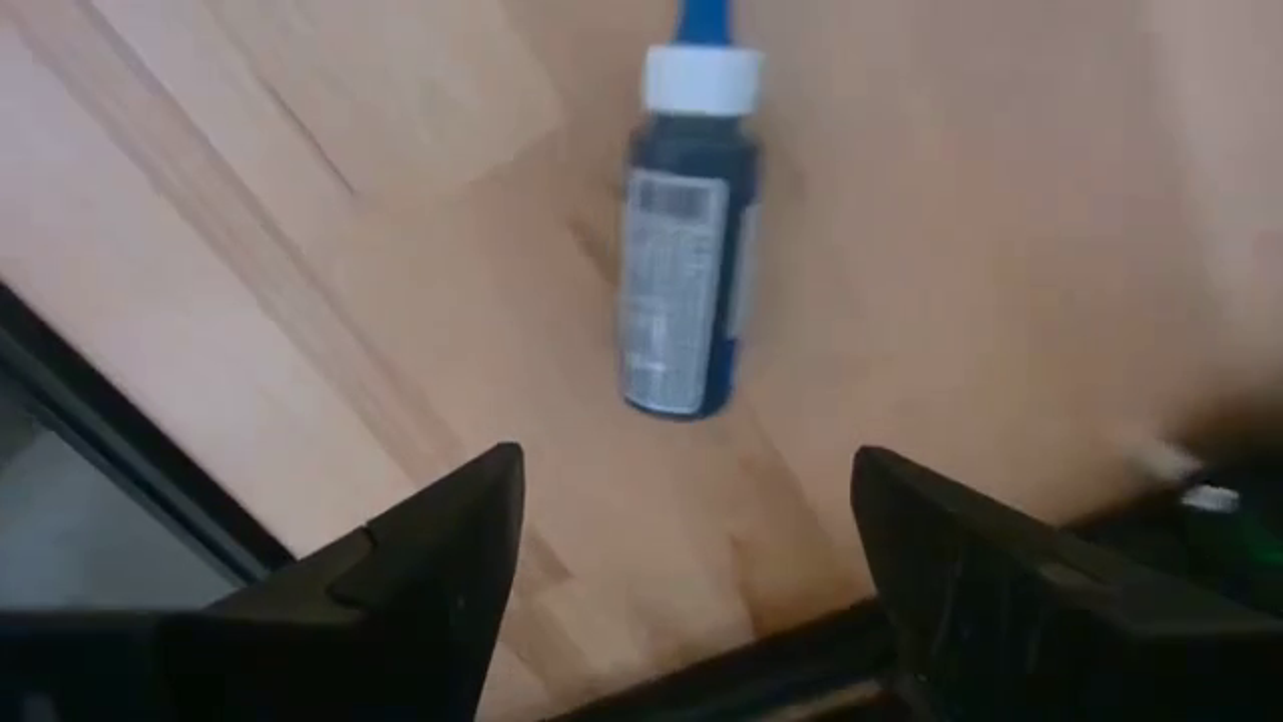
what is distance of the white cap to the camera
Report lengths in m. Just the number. 0.137
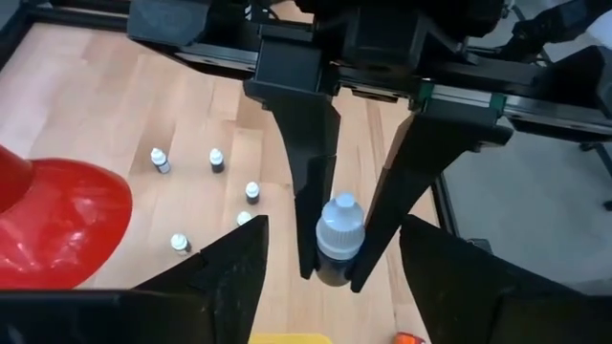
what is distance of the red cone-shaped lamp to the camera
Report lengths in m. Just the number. 0.224
